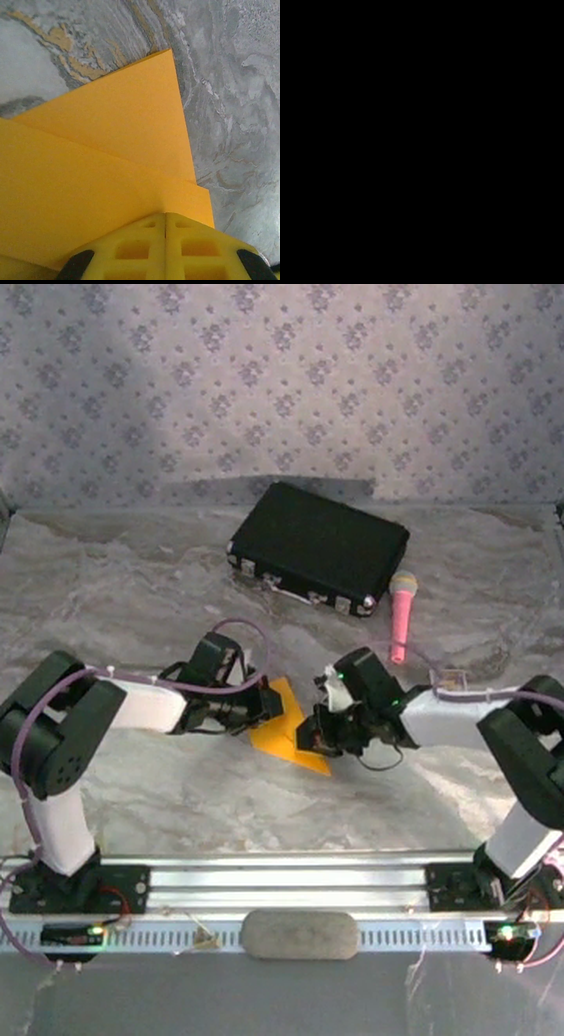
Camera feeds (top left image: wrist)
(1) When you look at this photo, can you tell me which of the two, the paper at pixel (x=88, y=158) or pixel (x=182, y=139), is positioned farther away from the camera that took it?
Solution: Pixel (x=182, y=139)
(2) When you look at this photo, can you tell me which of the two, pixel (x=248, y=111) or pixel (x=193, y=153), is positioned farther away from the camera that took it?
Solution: Pixel (x=248, y=111)
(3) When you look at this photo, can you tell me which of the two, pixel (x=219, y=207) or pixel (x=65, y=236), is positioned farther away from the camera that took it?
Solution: Pixel (x=219, y=207)
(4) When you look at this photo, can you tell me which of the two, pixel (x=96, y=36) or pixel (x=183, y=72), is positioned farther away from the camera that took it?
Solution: Pixel (x=183, y=72)
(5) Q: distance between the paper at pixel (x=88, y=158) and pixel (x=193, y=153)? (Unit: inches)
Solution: 2.2 inches
